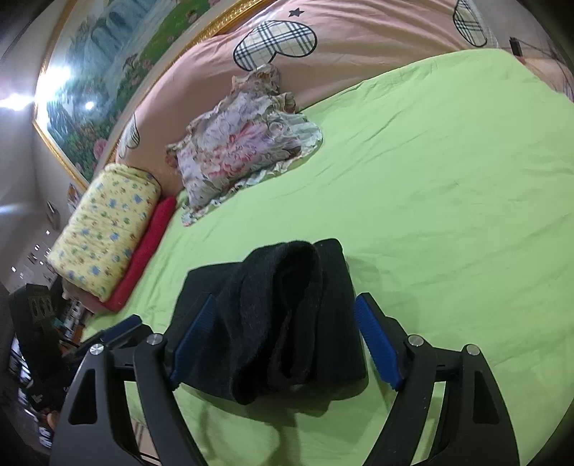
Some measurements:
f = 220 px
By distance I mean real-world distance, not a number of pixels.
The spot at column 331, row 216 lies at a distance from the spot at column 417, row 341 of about 0.225 m.
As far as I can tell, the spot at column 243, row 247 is 0.373 m from the camera.
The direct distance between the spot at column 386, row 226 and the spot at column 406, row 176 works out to 0.081 m.
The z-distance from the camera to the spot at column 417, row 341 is 0.069 m.
